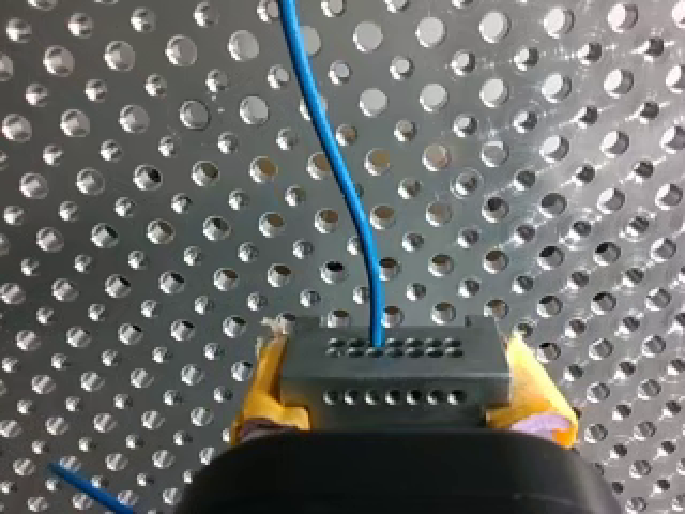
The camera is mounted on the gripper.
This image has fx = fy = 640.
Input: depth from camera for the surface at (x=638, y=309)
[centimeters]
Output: 23.9
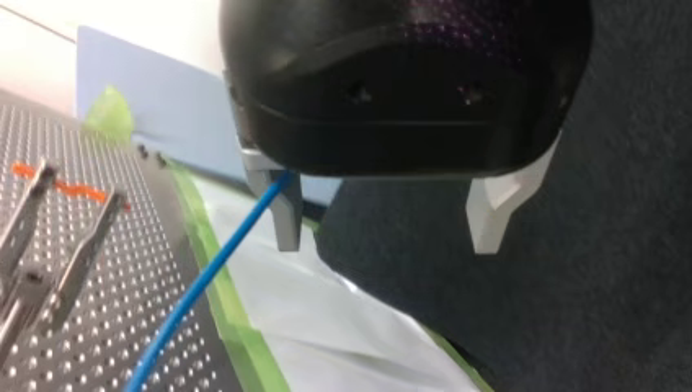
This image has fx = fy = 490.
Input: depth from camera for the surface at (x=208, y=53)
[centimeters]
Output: 130.6
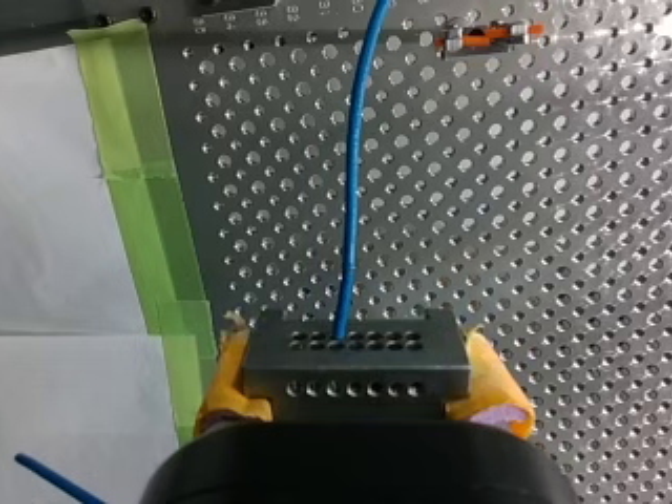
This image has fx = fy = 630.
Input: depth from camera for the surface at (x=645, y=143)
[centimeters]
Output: 40.0
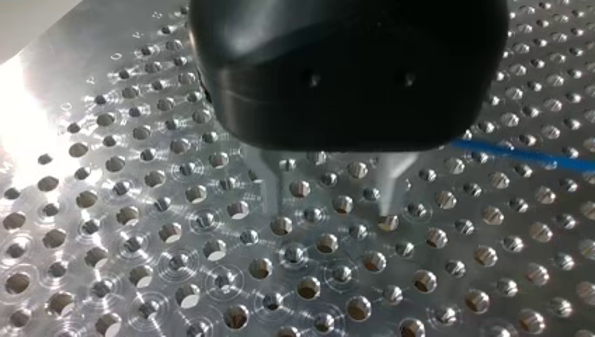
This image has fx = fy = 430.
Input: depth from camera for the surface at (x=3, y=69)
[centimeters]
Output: 22.3
